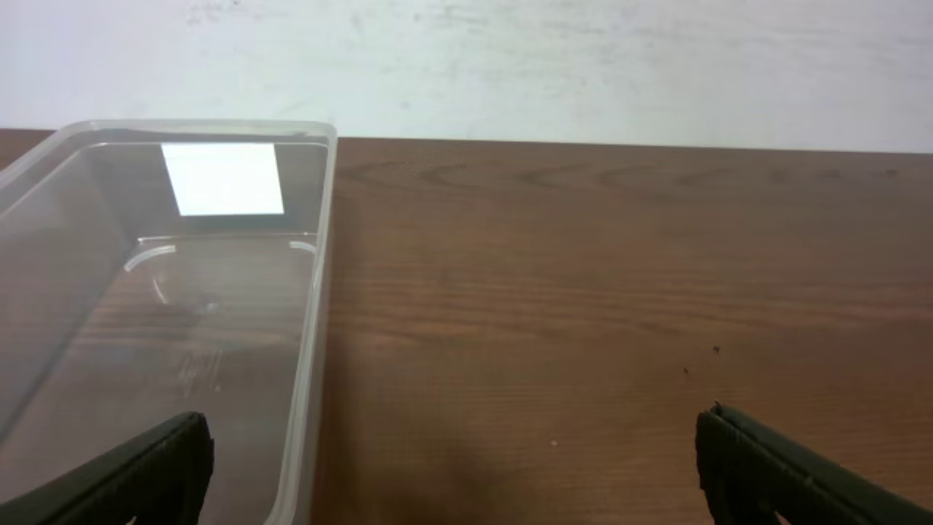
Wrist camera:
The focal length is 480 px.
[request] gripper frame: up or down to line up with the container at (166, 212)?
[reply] It's down in the gripper's frame.
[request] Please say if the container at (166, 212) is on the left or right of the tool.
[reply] From what I can see, left.
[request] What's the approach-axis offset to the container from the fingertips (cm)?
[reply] Approximately 28.7 centimetres.
